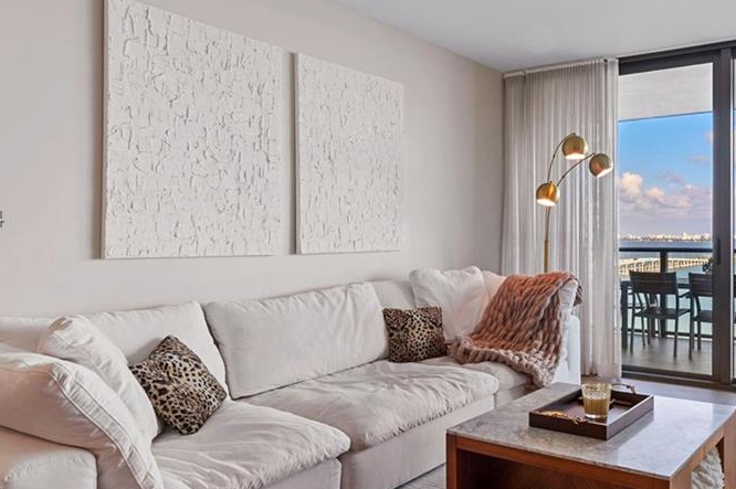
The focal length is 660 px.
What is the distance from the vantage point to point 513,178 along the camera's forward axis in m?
5.21

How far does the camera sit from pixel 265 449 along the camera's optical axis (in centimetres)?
245

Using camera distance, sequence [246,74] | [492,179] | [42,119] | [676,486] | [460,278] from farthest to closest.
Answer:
[492,179] > [460,278] > [246,74] > [42,119] > [676,486]

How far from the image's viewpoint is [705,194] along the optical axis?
14.2 ft

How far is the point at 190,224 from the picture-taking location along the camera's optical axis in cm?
342

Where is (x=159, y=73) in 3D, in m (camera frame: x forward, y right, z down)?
(3.29, -0.87, -0.79)

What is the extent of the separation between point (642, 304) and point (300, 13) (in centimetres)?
322

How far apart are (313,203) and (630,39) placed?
2.42 metres

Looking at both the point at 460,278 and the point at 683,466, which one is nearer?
the point at 683,466

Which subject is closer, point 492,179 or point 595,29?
point 595,29

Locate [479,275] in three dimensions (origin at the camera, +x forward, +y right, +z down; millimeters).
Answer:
(4412, 798, 206)

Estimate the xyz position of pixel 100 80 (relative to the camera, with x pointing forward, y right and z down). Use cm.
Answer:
(315, -107, -71)

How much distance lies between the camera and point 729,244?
13.5 feet

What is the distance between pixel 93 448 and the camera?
2.06 meters

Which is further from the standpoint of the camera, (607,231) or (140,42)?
(607,231)

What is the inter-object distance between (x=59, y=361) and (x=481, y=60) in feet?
12.5

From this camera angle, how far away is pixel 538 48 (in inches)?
180

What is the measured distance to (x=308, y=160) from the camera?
3.90 m

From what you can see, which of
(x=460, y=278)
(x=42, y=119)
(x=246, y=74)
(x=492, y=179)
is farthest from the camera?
(x=492, y=179)

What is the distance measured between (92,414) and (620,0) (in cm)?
324

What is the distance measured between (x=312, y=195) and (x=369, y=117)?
2.21ft

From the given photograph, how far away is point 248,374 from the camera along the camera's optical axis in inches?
129

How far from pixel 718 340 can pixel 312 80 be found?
10.5 feet
